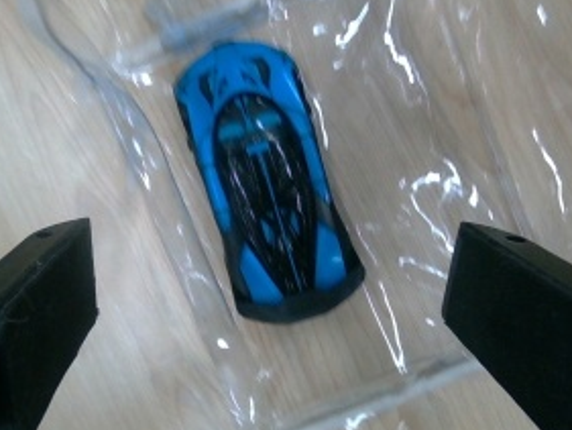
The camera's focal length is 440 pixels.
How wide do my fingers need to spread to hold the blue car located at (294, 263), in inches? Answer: 2.4in.
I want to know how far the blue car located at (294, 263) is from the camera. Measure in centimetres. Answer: 22.9cm.
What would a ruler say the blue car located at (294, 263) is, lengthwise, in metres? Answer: 0.149m.
